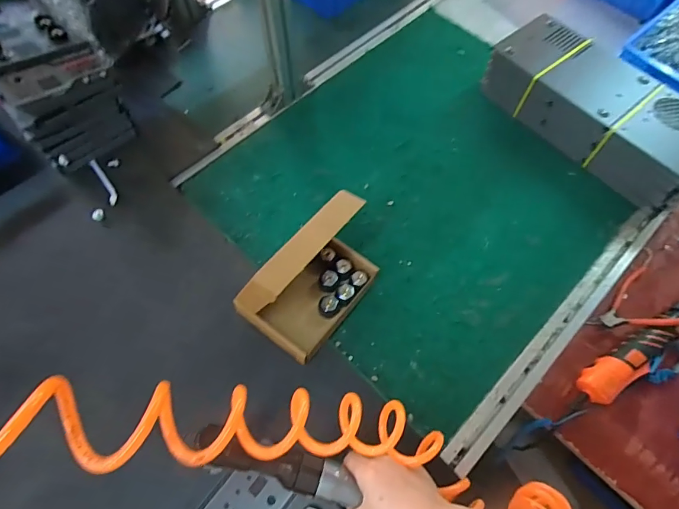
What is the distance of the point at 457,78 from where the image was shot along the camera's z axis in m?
0.835

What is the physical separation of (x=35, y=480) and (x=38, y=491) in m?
0.014

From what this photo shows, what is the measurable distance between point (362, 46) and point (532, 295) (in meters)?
0.626

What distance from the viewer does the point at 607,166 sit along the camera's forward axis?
701 mm

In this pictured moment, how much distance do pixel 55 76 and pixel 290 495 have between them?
0.695 m

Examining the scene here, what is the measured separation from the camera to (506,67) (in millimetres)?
749

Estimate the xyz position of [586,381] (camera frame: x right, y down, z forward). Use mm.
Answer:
(348, 179, 585)

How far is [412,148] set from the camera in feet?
2.462

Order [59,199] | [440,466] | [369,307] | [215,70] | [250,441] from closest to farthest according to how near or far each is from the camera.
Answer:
[250,441] < [440,466] < [369,307] < [59,199] < [215,70]

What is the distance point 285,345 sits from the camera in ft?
1.867

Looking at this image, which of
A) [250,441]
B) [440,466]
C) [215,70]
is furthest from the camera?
[215,70]

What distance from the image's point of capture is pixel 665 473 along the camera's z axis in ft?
1.830

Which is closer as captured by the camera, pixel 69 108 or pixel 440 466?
pixel 440 466

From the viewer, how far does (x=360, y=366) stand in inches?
23.39

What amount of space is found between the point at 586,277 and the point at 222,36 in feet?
2.730

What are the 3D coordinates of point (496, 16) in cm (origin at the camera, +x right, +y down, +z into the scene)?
(35.4, -53.5, 93.6)

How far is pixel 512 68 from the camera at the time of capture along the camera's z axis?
74.1 cm

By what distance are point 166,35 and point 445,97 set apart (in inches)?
23.82

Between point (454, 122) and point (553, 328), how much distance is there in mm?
403

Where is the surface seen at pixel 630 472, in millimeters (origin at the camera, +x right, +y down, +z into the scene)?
(392, 293, 559)

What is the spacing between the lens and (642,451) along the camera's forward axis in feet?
1.874

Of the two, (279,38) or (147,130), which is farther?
(147,130)

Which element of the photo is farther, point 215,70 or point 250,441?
point 215,70
